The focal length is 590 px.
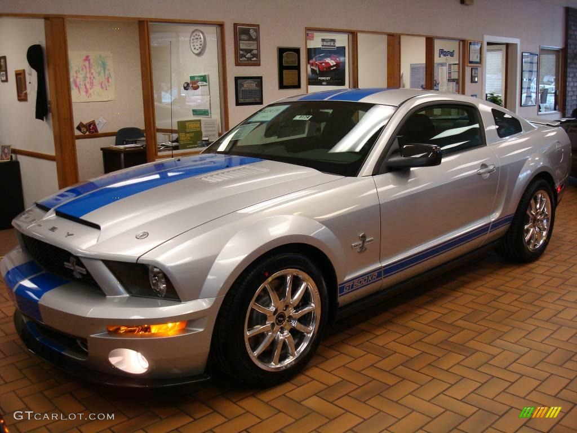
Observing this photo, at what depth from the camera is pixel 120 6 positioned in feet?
20.6

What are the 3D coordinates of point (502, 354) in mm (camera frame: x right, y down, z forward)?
(1165, 749, 3191)

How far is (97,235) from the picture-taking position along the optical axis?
8.44 ft

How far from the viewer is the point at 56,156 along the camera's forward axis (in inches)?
245

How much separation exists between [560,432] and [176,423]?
5.38 feet

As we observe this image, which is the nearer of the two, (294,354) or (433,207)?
(294,354)

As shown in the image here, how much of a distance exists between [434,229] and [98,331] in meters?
2.09

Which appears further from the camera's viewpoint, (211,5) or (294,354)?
(211,5)

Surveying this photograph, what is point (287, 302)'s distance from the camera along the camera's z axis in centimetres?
281

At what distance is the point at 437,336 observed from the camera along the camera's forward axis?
136 inches

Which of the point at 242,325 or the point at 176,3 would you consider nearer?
the point at 242,325

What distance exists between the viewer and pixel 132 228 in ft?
8.49

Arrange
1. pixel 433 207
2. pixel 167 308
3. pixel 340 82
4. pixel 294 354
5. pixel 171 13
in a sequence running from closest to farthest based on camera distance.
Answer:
pixel 167 308 → pixel 294 354 → pixel 433 207 → pixel 171 13 → pixel 340 82

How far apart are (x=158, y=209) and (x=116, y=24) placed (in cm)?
791

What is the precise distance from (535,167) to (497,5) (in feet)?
28.8

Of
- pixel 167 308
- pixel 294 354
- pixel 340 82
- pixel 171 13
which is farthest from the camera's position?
pixel 340 82

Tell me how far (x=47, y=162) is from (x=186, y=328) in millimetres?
4786

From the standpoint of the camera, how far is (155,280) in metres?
2.43

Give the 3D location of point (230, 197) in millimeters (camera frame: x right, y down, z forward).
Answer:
(-282, -91, 2836)

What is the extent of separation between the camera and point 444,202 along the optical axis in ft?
11.9

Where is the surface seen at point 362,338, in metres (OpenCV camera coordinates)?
(0.43, 0.72, 3.45)

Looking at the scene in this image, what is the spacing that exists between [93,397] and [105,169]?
21.9 feet

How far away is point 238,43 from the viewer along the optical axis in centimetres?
735
